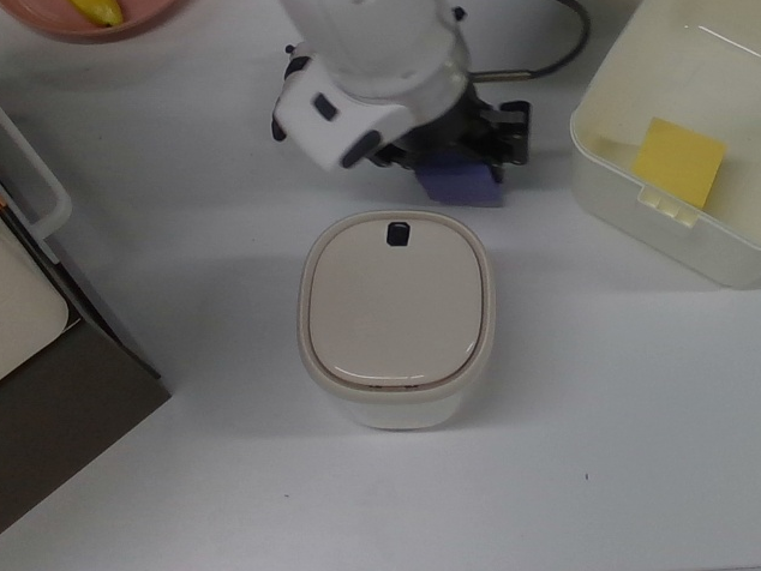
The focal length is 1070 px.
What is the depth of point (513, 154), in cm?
80.7
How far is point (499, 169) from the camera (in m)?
0.85
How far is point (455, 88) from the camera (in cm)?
68.9
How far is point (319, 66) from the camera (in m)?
0.69
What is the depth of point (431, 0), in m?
0.61
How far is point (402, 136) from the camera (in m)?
0.73
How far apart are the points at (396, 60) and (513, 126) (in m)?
0.17
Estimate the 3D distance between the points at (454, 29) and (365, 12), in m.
0.10
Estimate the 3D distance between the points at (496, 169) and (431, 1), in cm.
25.7
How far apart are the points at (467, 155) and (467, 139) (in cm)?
1.8
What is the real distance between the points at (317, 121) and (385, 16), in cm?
12.5
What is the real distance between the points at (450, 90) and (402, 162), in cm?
16.7
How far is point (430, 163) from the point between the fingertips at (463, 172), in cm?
2.9
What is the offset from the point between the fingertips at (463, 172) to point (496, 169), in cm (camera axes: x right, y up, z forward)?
2.7, 0.3, -3.2
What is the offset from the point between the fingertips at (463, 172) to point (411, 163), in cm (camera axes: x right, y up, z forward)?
-4.0, 0.8, -4.2
